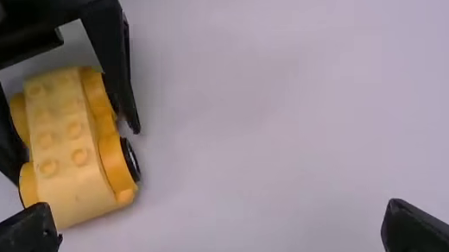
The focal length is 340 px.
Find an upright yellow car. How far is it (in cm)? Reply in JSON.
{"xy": [65, 145], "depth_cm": 17.5}
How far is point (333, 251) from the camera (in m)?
0.188
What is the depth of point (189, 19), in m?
0.265
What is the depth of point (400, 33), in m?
0.259
